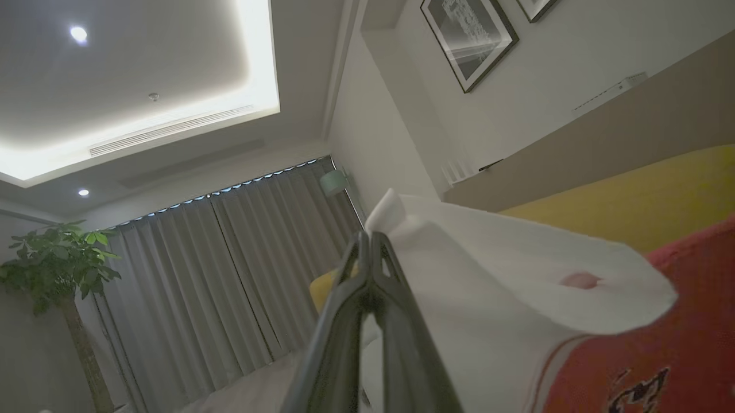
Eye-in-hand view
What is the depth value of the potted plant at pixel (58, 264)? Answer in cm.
197.7 centimetres
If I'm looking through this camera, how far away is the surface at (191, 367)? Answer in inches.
111.2 inches
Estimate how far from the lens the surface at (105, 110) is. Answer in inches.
81.4 inches
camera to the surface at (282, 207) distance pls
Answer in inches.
133.8 inches
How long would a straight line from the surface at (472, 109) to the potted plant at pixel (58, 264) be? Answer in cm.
310.0 centimetres
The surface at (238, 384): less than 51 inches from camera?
no
